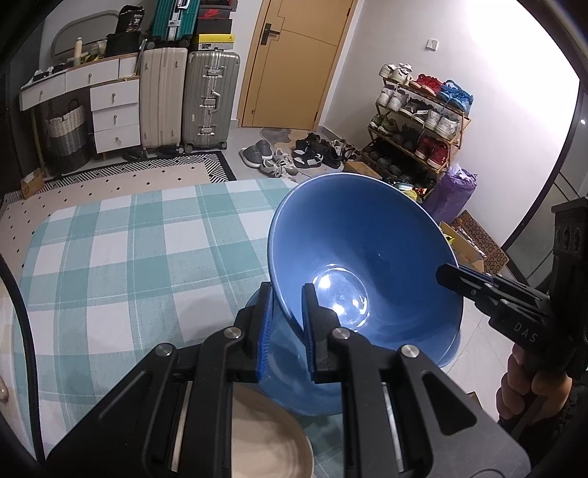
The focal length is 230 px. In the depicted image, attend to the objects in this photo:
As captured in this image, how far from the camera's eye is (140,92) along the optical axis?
1232 mm

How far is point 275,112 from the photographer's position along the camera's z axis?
262.4 centimetres

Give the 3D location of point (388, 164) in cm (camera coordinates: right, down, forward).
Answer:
(92.9, -60.7, 186.5)

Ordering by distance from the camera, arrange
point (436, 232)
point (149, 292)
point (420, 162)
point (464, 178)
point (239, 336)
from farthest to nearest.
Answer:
point (420, 162)
point (464, 178)
point (149, 292)
point (436, 232)
point (239, 336)

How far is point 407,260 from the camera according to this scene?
22.3 cm

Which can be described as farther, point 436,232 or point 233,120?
point 233,120

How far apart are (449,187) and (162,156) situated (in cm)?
238.8

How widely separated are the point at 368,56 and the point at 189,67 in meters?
2.160

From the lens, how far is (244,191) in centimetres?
65.0

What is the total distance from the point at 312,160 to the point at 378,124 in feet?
2.451

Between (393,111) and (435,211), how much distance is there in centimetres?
93.0

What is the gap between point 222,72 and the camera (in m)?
1.427

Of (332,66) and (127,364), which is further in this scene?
(332,66)

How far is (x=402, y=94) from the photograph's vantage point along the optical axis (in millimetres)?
1523

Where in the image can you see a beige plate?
[265, 441]

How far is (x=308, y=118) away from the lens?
2886 mm

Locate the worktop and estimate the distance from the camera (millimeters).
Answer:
(129, 257), 391 millimeters

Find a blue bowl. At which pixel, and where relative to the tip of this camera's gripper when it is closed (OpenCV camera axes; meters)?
[362,254], offset (0.081, -0.009, 0.104)

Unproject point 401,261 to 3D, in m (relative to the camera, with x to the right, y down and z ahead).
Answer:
(0.125, 0.035, 0.226)

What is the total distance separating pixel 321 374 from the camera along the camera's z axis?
0.066 meters
